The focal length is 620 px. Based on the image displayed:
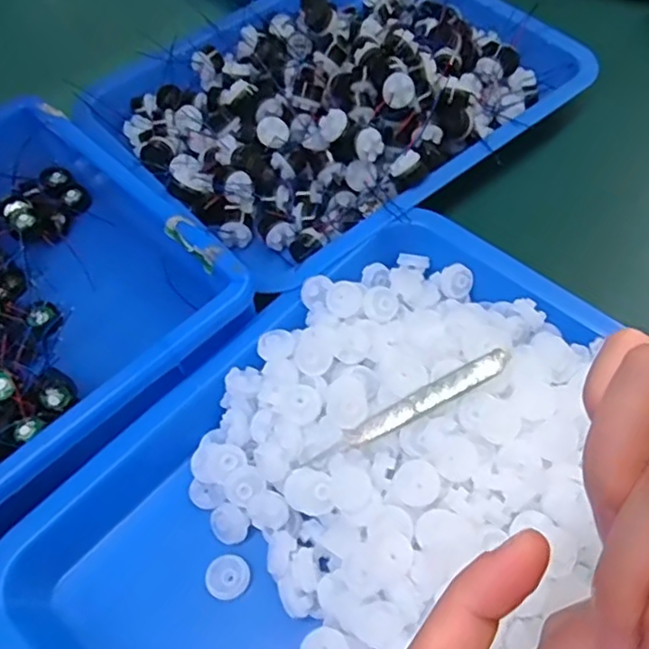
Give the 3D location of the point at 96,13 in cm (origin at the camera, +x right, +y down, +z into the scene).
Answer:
(-22.1, -30.3, 64.8)

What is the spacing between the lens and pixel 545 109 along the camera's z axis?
1.426 feet

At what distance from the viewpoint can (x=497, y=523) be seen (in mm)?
268

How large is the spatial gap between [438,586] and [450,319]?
0.136 meters

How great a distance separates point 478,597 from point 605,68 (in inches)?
19.54

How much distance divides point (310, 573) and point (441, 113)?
30.5 cm

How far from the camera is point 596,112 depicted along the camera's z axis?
470 mm

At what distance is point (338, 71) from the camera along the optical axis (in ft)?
1.501

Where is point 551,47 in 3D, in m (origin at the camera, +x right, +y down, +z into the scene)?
(0.173, -0.210, 0.472)

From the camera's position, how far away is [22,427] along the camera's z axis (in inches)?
13.73

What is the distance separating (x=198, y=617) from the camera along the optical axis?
1.046 ft

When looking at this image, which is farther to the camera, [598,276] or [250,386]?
[598,276]

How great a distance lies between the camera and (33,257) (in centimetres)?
42.9

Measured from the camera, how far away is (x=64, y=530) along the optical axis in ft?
1.058

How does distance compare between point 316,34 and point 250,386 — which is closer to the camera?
point 250,386

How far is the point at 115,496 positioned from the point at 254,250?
0.177m

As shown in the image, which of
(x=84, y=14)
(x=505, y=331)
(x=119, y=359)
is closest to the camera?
(x=505, y=331)

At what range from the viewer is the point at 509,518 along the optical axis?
26.9 cm

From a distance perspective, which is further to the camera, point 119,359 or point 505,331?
point 119,359

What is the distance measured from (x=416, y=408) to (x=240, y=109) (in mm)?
272

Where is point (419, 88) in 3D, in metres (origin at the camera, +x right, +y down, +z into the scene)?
(0.063, -0.154, 0.414)

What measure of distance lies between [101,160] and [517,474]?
1.036 ft

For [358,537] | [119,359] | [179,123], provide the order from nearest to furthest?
1. [358,537]
2. [119,359]
3. [179,123]
